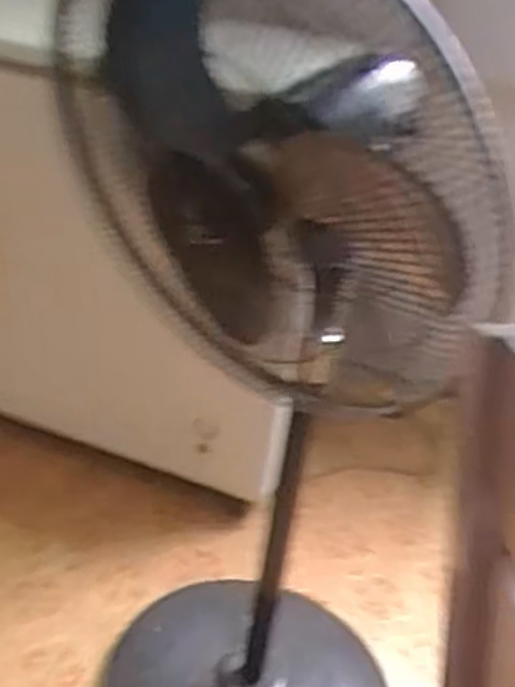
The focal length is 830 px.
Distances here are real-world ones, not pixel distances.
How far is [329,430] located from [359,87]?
1062 millimetres

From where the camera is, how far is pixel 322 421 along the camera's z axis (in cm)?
178.4

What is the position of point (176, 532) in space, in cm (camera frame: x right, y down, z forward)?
(-14.5, 33.8, 148.8)

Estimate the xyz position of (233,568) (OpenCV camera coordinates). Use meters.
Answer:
(-0.040, 0.380, 1.410)

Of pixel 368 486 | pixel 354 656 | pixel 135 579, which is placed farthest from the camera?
pixel 368 486

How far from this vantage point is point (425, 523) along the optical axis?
1.61 meters

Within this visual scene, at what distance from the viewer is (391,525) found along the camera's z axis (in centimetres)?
159.8

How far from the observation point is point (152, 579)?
4.547 feet

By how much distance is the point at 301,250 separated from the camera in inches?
33.15

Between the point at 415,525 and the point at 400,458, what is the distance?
0.583ft

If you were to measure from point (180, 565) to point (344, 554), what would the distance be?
1.023 feet

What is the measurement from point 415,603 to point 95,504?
0.61 metres

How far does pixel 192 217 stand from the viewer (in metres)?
0.71

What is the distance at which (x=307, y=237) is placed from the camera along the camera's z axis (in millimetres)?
828

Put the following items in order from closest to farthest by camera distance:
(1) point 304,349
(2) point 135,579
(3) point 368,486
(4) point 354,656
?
(1) point 304,349 < (4) point 354,656 < (2) point 135,579 < (3) point 368,486

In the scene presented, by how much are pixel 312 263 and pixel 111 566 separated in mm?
773

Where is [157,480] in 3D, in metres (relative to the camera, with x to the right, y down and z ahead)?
(-0.191, 0.262, 1.584)

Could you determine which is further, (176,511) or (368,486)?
(368,486)

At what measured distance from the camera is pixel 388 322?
0.82 metres

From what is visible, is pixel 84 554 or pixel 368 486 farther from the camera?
pixel 368 486

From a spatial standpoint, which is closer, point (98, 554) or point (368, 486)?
point (98, 554)

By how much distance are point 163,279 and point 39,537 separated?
28.05 inches

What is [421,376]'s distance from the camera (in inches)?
33.76
